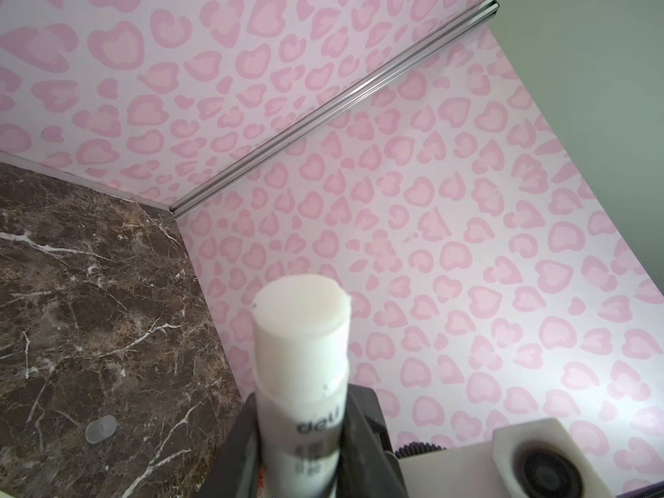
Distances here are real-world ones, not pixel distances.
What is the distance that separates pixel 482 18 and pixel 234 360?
103.0 centimetres

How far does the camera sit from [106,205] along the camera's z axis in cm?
51.8

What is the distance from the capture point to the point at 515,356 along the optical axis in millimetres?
693

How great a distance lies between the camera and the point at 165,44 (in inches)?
15.63

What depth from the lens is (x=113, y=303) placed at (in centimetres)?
44.4

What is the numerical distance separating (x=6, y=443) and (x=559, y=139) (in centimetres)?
106.7

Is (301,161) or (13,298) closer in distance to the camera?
(13,298)

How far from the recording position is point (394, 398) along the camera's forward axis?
2.334 feet

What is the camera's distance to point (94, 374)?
367mm

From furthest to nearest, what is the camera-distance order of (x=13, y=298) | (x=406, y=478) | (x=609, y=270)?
1. (x=609, y=270)
2. (x=13, y=298)
3. (x=406, y=478)

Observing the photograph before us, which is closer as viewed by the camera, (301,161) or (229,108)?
(229,108)

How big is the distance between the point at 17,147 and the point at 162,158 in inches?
9.34

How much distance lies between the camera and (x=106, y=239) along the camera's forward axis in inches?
19.18

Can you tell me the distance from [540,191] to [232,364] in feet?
2.86

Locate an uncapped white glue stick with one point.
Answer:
[301,345]

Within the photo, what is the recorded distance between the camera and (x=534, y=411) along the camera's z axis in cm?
68.0

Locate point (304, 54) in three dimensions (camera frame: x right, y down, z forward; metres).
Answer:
(-0.059, -0.371, 0.566)

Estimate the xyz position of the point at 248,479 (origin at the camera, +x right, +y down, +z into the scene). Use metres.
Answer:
(-0.021, 0.053, 0.067)
